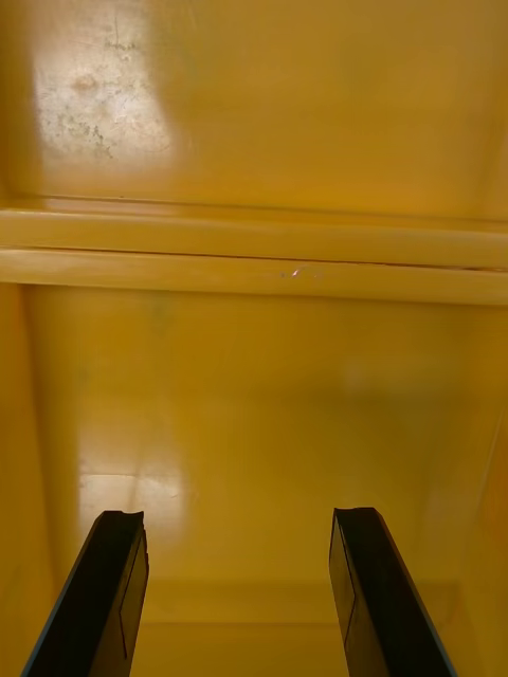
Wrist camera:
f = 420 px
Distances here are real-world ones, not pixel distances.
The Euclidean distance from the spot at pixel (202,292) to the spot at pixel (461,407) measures 19 cm.
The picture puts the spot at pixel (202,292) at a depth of 18 cm.
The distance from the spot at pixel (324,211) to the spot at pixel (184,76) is 10 cm.
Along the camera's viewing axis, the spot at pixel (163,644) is 31 cm out.
